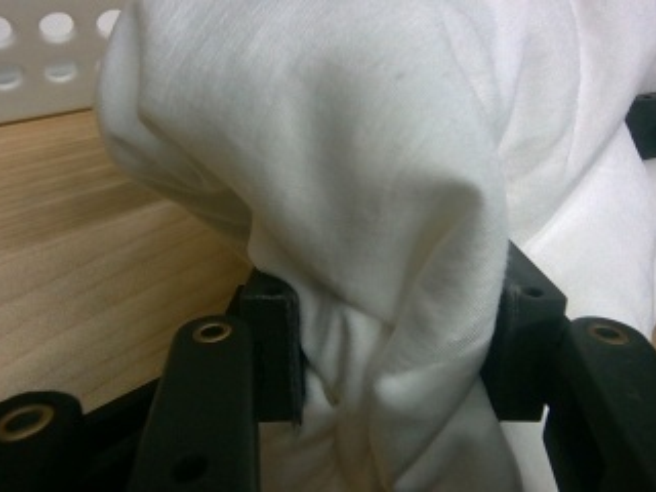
less depth (the fabric seen at (390, 206) vs pixel (544, 60)):
The fabric seen at (390, 206)
pixel (447, 320) depth value:
3 in
pixel (117, 113) camera distance:
3 in
distance camera to pixel (212, 353):
3 in
estimated depth of pixel (505, 80):
3 in
pixel (394, 242) depth:
3 in
pixel (429, 214) distance to camera:
3 in
